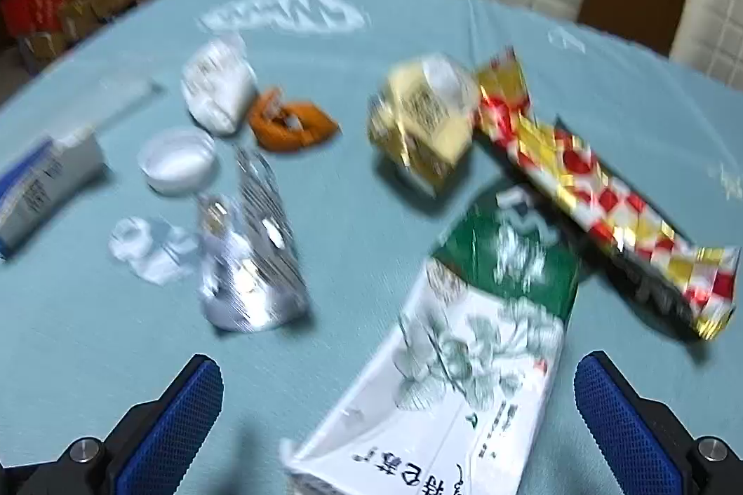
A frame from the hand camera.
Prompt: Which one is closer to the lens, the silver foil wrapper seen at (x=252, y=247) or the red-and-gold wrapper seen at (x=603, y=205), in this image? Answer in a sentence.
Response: The nearer one is the silver foil wrapper.

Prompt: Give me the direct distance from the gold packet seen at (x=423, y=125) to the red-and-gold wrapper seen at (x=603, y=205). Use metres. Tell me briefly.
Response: About 0.101 m apart.

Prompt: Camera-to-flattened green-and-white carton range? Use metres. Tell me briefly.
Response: Looks like 0.110 m.

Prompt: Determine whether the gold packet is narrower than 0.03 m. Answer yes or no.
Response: no

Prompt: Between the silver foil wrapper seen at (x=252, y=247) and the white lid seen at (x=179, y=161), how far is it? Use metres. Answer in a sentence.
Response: That's roughly 0.085 m.

